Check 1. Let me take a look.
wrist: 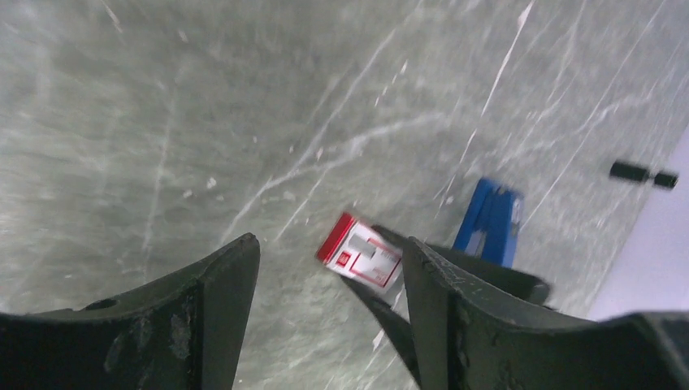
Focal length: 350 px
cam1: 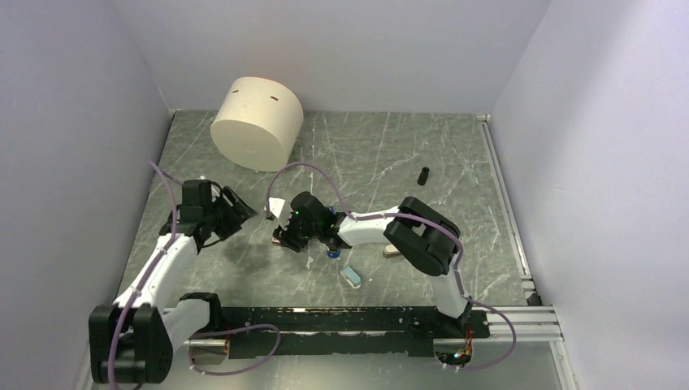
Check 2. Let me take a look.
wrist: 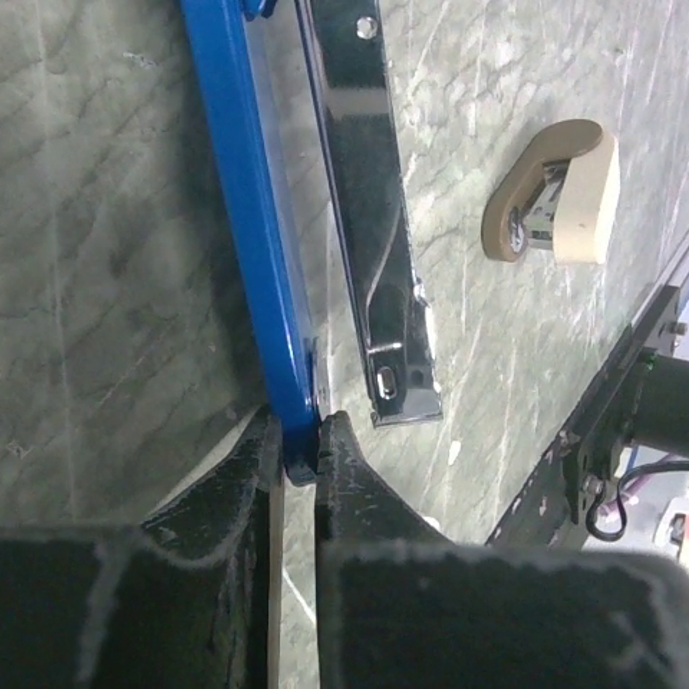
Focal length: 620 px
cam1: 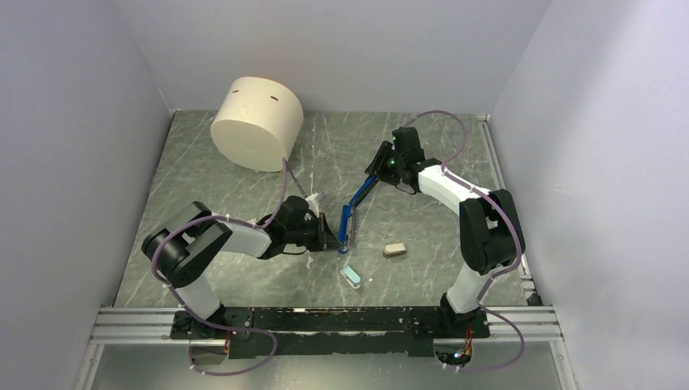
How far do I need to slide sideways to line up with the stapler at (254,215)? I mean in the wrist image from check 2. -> 9 mm left
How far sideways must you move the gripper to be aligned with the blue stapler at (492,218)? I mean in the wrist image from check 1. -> 139 mm right
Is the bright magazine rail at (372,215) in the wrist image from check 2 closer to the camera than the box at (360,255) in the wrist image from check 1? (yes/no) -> yes
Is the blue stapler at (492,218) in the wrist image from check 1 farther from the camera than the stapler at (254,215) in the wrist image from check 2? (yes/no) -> yes
